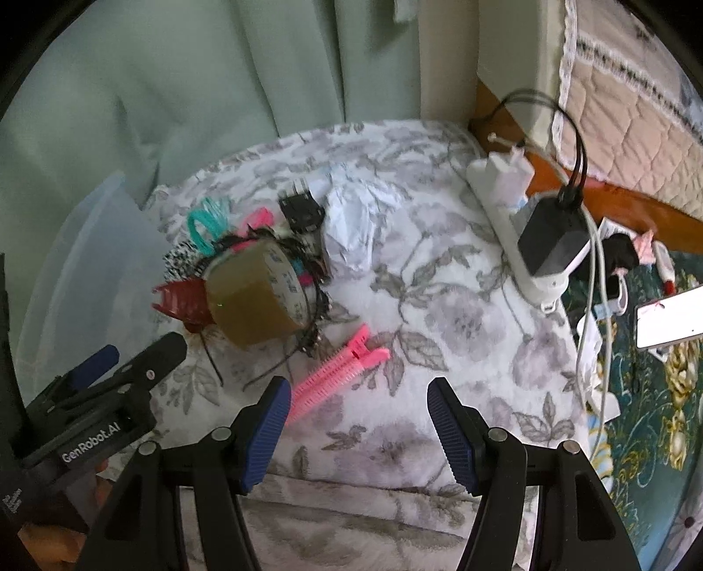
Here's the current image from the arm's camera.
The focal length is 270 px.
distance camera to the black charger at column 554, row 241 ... 6 in
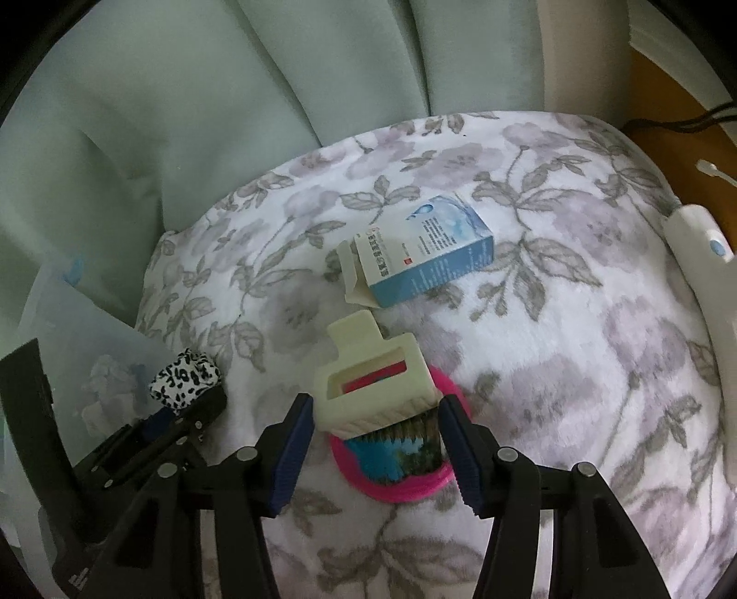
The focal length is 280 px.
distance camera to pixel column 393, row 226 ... 6 in
